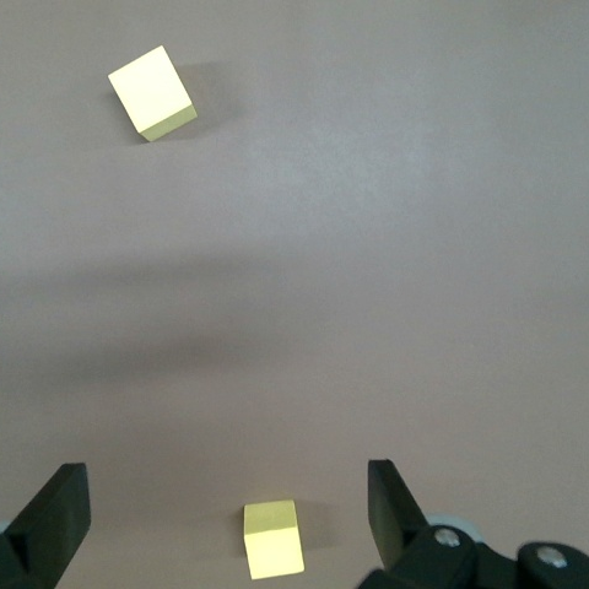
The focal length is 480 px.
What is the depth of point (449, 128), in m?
0.523
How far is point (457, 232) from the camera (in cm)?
54.2
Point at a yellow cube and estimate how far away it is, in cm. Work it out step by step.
Pixel: (150, 88)
Opposite edges: (127, 109), (180, 81)
Size in the image = sqrt((180 - 127)^2 + (109 - 81)^2) = 60 px
Actual size ≈ 5.8 cm
Depth = focal length * actual size / size in the image = 480 * 5.8 / 60 = 46.4 cm
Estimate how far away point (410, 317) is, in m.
0.558
